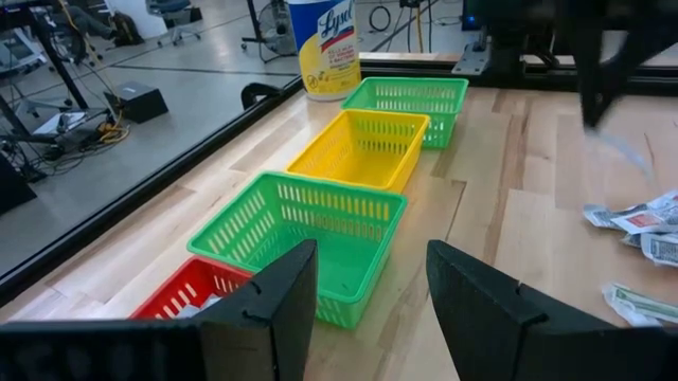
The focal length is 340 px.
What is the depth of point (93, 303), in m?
0.310
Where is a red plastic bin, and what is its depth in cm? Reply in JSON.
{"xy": [203, 278], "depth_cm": 26.3}
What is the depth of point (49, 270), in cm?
34.8
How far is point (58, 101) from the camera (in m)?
3.164
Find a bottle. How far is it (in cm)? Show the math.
Pixel: (323, 17)
Edge pixels: (298, 51), (357, 46)
Size in pixels = sqrt((357 - 298)^2 + (51 - 46)^2) = 59 px
True size ≈ 10.0 cm
Depth = focal length * true size / size in pixels = 340 * 10.0 / 59 = 57.6 cm
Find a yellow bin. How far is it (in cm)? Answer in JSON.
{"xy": [363, 151], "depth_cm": 45.2}
